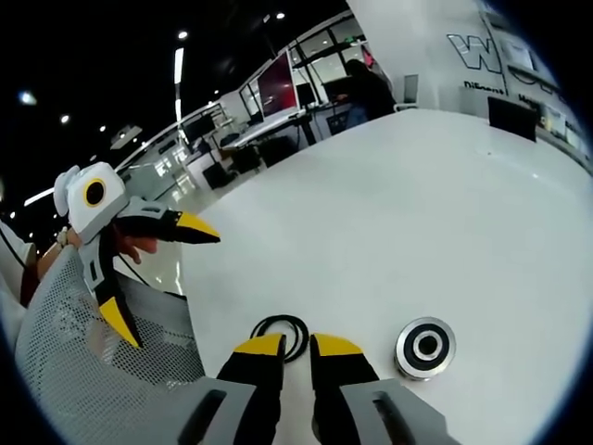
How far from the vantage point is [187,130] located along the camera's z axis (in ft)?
8.88

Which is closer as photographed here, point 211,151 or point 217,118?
point 211,151

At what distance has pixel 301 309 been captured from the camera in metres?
0.16

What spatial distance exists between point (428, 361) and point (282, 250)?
18.8cm

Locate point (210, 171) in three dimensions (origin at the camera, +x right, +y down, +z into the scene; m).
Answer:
(-1.696, -1.267, 3.376)

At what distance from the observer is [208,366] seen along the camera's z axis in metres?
0.14

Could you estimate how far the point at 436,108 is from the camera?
55.13 inches

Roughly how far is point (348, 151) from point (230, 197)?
12.02 inches

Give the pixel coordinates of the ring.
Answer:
[302,335]

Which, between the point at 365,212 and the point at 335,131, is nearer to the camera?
the point at 365,212

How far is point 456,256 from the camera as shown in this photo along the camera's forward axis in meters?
0.14

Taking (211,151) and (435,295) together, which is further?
(211,151)

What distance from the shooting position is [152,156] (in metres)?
3.87

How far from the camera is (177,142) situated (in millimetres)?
4085

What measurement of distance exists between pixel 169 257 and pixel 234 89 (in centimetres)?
482.7

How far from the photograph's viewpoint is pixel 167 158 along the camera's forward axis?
4058 mm

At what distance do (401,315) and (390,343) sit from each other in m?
0.02

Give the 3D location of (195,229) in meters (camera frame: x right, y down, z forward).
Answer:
(-0.101, -0.007, 0.174)
